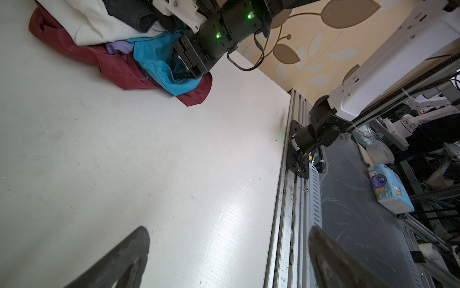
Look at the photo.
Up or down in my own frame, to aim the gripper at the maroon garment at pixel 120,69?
The gripper should go up.
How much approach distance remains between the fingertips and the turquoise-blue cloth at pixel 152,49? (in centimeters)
Close to 30.6 cm.
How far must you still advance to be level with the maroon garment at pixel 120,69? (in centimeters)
24.6 cm from the fingertips.
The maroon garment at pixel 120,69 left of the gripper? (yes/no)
yes
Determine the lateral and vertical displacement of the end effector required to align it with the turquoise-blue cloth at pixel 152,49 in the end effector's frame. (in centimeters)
Go 15.0 cm left and 10.0 cm up.
